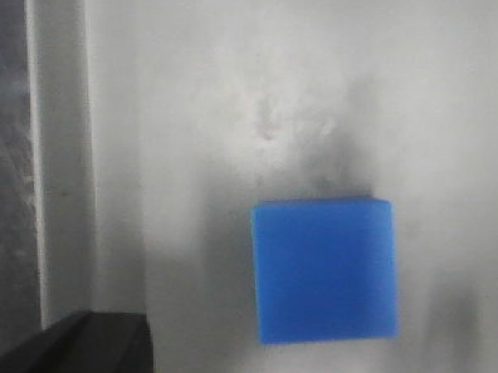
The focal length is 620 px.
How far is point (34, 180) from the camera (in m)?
0.185
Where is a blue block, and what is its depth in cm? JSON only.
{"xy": [326, 250], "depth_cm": 15.4}
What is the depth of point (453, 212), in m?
0.196
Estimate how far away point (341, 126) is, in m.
0.190
